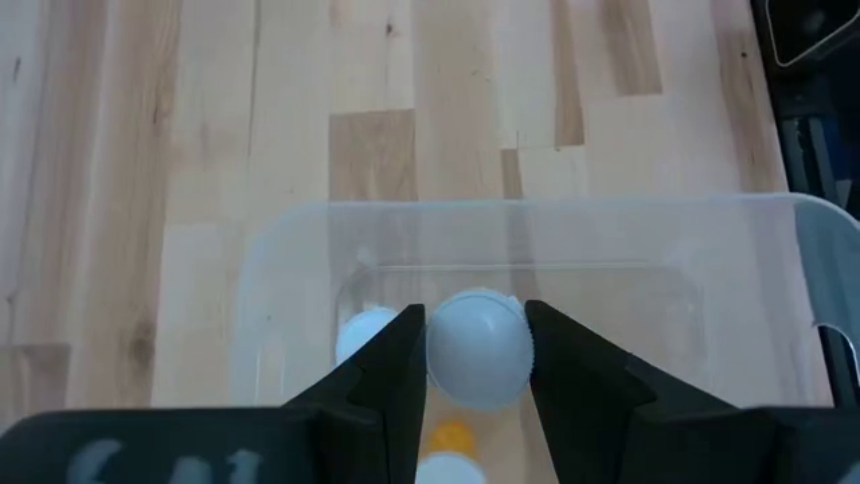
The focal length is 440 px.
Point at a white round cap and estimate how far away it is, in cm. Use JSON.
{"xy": [479, 351], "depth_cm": 9.7}
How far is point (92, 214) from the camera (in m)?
0.23
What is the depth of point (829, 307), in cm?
20.4
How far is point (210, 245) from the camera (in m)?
0.23
